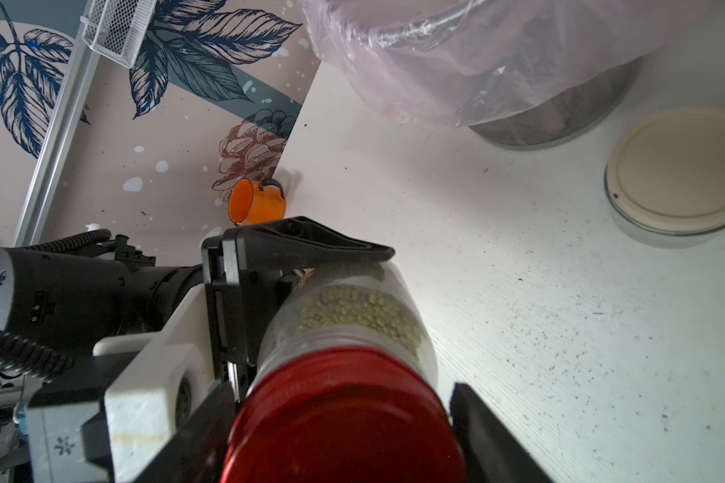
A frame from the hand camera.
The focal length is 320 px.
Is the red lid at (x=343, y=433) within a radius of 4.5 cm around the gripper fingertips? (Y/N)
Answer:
Y
